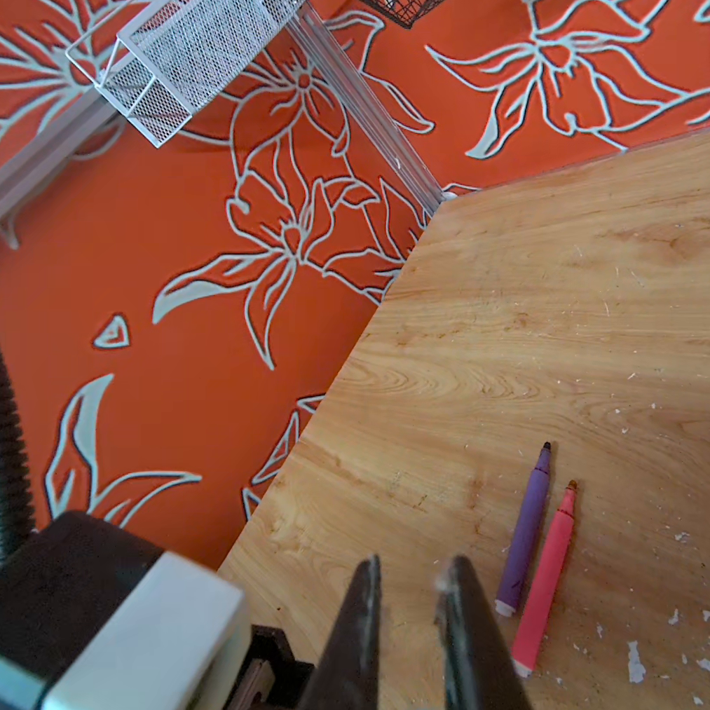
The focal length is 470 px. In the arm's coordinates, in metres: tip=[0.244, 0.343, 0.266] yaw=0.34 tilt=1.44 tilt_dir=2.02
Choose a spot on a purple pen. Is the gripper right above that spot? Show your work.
Purple pen: pixel (539, 483)
Going straight down, the gripper lands: below the picture
Gap right in the picture ≈ -0.061 m
Gap up in the picture ≈ 0.174 m
Picture right, in the arm's axes = (cos(yaw), sin(yaw)) = (cos(0.34), sin(0.34)) = (0.943, 0.333)
Picture up, in the arm's axes = (-sin(yaw), cos(yaw)) = (-0.333, 0.943)
Move = gap right · picture right + gap up · picture up = -0.061 · (0.943, 0.333) + 0.174 · (-0.333, 0.943) = (-0.115, 0.144) m
Target = tip + move = (0.244, 0.343) + (-0.115, 0.144) = (0.129, 0.487) m
Length of the move = √((-0.115)² + 0.144²) = 0.184 m
Lined up (within 0.02 m)? 0.184 ≥ 0.02, so no
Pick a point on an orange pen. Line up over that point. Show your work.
Orange pen: pixel (563, 524)
Going straight down, the gripper lands: below the picture
Gap right in the picture ≈ -0.052 m
Gap up in the picture ≈ 0.138 m
Picture right, in the arm's axes = (cos(yaw), sin(yaw)) = (cos(0.34), sin(0.34)) = (0.943, 0.333)
Picture up, in the arm's axes = (-sin(yaw), cos(yaw)) = (-0.333, 0.943)
Move = gap right · picture right + gap up · picture up = -0.052 · (0.943, 0.333) + 0.138 · (-0.333, 0.943) = (-0.095, 0.113) m
Target = tip + move = (0.244, 0.343) + (-0.095, 0.113) = (0.149, 0.456) m
Length of the move = √((-0.095)² + 0.113²) = 0.148 m
Lined up before moving (within 0.02 m)? 0.148 ≥ 0.02, so no
